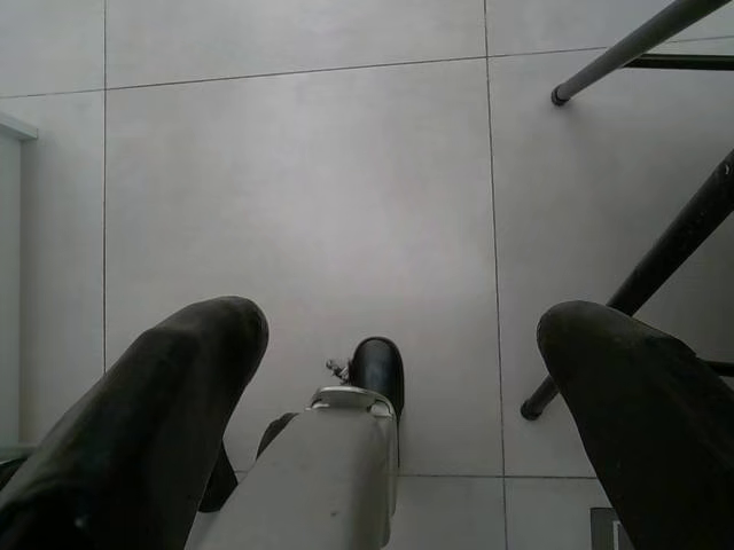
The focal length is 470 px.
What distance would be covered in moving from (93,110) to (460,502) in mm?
785

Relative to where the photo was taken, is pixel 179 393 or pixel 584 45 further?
pixel 584 45

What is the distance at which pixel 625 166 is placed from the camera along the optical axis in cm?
61.6

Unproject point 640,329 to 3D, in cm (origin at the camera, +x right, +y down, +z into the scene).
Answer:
(4.7, 1.0, 8.0)

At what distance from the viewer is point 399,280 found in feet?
2.108

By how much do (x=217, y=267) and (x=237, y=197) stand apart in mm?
106

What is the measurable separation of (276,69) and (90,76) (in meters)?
0.295

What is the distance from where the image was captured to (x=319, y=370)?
2.152 ft

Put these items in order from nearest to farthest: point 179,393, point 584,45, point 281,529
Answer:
point 179,393, point 281,529, point 584,45

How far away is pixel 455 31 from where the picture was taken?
2.102 feet

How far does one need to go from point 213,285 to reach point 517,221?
0.439m

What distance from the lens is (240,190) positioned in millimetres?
674

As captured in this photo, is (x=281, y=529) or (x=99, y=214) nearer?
(x=281, y=529)

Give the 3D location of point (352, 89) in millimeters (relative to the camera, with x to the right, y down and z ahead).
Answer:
(-21, -254, 656)

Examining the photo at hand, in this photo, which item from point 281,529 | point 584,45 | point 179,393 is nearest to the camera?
point 179,393

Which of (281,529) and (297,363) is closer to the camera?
(281,529)

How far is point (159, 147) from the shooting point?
692mm

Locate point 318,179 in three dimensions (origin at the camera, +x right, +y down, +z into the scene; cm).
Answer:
(-7.0, -12.8, 66.0)

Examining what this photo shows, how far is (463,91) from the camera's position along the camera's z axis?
63.9 cm

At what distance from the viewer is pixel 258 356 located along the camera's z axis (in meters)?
0.105

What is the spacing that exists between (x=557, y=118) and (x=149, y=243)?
608 millimetres

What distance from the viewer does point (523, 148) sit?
63.0 centimetres

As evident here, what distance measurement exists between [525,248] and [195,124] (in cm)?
50.5
